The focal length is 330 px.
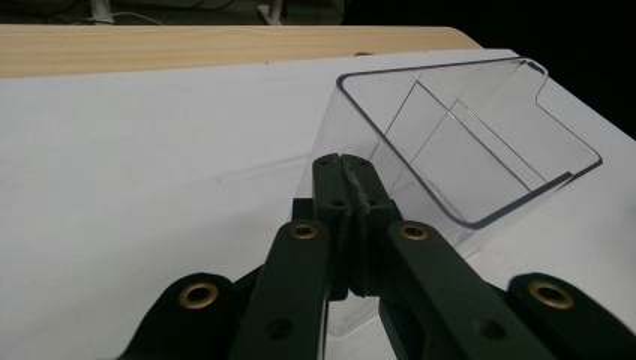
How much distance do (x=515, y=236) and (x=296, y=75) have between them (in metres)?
0.209

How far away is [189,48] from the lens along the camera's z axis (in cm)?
29.2

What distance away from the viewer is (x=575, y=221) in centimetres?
25.8

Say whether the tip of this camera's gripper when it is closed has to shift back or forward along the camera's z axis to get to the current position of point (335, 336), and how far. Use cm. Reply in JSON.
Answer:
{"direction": "forward", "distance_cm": 4.0}

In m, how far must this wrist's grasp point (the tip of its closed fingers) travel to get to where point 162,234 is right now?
0.102

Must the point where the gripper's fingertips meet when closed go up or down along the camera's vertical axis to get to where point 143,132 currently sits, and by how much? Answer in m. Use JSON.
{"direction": "up", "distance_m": 0.031}

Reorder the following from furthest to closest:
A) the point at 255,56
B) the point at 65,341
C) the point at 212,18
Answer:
the point at 212,18
the point at 255,56
the point at 65,341

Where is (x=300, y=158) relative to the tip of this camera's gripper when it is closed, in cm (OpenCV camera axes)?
(-2.1, -1.7, 10.7)

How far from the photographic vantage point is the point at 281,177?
0.667 feet

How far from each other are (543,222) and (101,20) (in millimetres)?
1570

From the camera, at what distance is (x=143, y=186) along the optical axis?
173 millimetres

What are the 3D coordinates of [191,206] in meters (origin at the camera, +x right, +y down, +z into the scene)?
(-0.068, 0.014, 0.174)

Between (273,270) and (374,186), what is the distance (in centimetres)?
4.0

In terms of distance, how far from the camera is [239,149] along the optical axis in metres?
0.208

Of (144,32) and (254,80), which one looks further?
(144,32)

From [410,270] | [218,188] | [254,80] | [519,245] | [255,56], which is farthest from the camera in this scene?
[255,56]

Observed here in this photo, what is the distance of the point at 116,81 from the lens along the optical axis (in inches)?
8.51

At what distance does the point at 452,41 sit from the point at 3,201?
20.50 inches

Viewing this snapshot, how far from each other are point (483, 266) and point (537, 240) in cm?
6.2

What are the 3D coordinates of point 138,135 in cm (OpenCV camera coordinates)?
(-10.7, -2.7, 19.3)

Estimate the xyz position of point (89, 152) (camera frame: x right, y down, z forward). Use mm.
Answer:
(-125, -15, 177)

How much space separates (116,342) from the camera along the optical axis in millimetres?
128

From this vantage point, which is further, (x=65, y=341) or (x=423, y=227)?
(x=65, y=341)

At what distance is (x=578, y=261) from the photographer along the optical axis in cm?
23.0

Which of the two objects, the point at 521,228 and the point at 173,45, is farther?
the point at 173,45

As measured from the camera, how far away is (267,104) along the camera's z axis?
0.243 m

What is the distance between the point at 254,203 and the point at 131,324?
0.081 m
